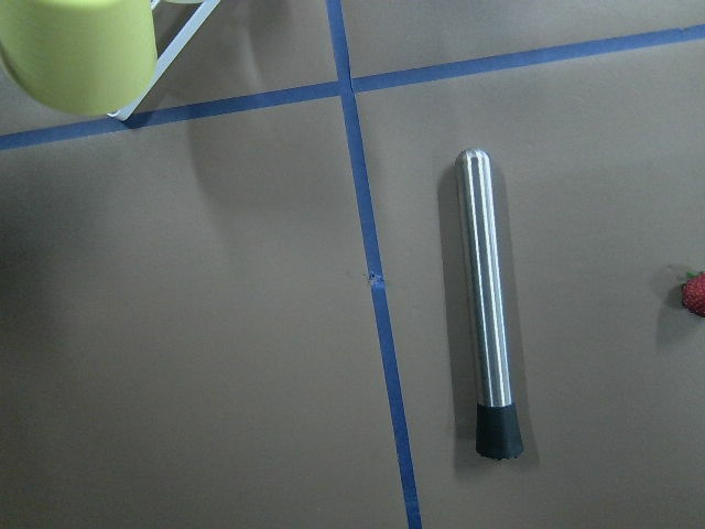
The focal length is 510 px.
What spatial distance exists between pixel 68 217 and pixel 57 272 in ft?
0.129

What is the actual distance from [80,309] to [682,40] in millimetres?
457

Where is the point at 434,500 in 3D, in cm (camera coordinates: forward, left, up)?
(37.2, -5.9, -17.0)

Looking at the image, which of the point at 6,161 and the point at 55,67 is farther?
the point at 6,161

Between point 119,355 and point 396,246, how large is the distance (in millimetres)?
210

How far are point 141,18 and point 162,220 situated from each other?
153mm

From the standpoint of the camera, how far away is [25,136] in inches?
13.78

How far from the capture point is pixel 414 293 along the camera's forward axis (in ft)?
1.185

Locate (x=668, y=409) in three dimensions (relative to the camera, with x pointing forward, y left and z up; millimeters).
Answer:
(369, -228, -103)

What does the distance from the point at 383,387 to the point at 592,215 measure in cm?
19.0

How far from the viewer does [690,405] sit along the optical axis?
0.369 m

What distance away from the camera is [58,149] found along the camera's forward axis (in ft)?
1.152

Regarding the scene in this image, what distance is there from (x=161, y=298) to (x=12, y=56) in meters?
0.175

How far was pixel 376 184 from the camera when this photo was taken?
0.355 metres

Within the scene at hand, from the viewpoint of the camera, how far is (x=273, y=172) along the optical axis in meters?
0.354

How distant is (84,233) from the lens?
1.166 feet

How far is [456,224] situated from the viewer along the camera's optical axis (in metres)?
0.358

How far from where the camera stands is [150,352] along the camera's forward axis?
1.187 ft

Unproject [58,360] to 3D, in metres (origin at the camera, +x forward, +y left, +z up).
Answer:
(0.362, 0.208, -0.066)

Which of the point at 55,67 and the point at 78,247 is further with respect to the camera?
the point at 78,247
